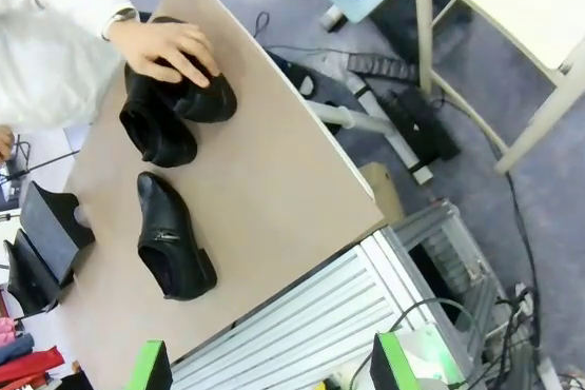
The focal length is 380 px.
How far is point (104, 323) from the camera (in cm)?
102.3
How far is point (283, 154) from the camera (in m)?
0.559
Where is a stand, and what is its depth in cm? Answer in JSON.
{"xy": [49, 234], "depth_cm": 95.4}
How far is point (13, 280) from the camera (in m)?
1.048
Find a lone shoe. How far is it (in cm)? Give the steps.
Pixel: (172, 240)
Edge pixels: (137, 249), (192, 225)
Size in the image = √((192 - 137)² + (249 - 225)²) = 60 px
True size ≈ 11.1 cm
Depth = focal length · true size / size in the image = 380 · 11.1 / 60 = 70.3 cm
